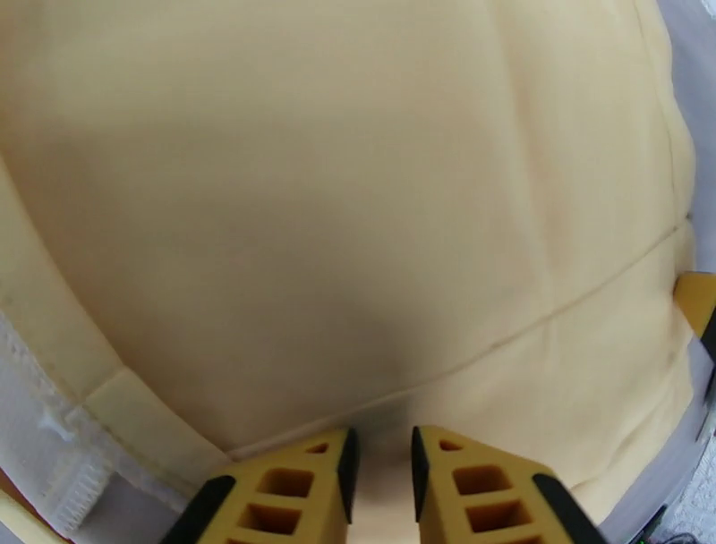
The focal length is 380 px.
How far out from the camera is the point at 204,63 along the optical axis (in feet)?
0.228

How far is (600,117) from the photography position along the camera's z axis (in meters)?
0.124

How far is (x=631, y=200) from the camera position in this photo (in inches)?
5.38

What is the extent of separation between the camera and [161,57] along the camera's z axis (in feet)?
0.213

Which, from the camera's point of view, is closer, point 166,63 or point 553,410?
point 166,63

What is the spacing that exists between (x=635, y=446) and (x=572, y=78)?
9.14 inches

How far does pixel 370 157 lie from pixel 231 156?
0.109 ft

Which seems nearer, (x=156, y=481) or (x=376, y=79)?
(x=156, y=481)

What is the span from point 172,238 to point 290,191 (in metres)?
0.028

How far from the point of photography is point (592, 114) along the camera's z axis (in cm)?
12.2

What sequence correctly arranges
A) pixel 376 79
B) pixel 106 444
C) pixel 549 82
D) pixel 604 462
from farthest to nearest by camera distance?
pixel 604 462, pixel 549 82, pixel 376 79, pixel 106 444

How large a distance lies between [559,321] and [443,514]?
0.093 metres

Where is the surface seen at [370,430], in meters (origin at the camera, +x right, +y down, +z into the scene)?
(0.000, 0.046, 0.096)

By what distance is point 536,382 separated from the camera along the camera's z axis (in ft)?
0.399

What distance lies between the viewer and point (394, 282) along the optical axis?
94 millimetres

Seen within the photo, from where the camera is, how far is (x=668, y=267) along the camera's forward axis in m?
0.161

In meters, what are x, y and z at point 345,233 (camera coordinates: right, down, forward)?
(-0.006, -0.007, 0.087)
